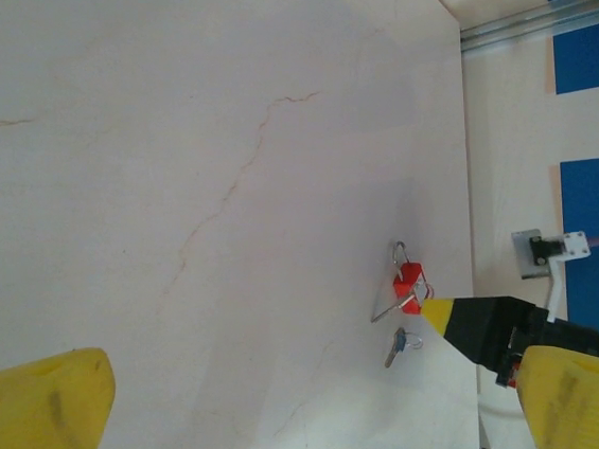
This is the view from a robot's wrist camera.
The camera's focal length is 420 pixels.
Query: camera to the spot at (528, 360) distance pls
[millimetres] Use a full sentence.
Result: The camera is separated from the spot at (528, 360) by 90 mm.
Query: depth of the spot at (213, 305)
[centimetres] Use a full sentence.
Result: From the viewpoint of this photo, the spot at (213, 305) is 27 cm away.
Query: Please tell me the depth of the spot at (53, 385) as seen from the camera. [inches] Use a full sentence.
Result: The z-distance from the camera to the spot at (53, 385) is 3 in.
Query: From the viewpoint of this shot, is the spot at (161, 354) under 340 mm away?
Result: yes
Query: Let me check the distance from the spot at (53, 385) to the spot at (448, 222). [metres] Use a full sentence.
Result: From the spot at (53, 385) to the spot at (448, 222) it is 0.59 m.
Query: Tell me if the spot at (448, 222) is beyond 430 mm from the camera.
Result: yes
